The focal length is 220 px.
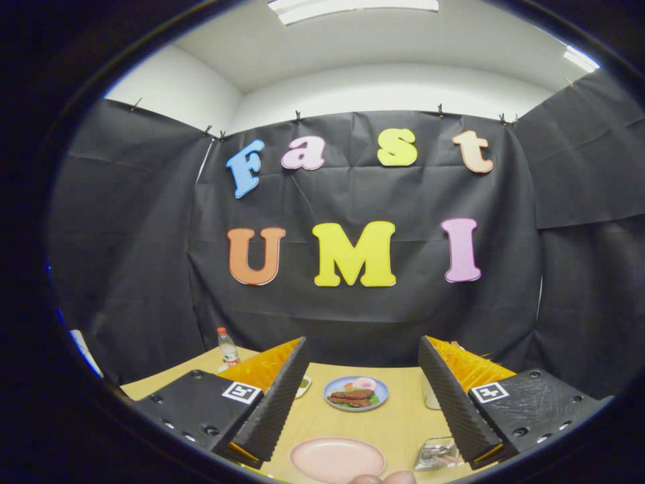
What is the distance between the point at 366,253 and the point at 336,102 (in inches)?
41.93

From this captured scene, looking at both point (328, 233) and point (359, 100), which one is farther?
point (359, 100)

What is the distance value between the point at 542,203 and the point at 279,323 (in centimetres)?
135.6

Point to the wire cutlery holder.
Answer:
(437,454)

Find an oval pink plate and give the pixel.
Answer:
[336,459]

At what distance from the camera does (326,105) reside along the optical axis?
1.083 meters

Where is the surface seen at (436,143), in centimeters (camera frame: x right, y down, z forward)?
(51.3, -55.6, 83.2)

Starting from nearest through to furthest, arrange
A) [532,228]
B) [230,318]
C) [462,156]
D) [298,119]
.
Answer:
[532,228] < [462,156] < [230,318] < [298,119]

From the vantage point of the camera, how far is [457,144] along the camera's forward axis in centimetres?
79.5

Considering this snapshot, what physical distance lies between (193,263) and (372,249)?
0.914 metres

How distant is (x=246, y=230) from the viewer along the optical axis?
100.3 cm

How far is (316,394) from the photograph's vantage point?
526mm

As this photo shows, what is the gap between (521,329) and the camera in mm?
583

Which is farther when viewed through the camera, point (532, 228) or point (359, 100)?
point (359, 100)

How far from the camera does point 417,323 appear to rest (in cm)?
75.5

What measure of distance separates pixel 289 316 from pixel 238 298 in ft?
0.928

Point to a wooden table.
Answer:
(398, 421)

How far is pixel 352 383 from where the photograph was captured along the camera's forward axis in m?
0.577

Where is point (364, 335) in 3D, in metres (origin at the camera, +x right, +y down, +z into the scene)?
(0.156, 0.441, 0.807)

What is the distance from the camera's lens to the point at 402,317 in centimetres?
77.2

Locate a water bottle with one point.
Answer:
[228, 346]
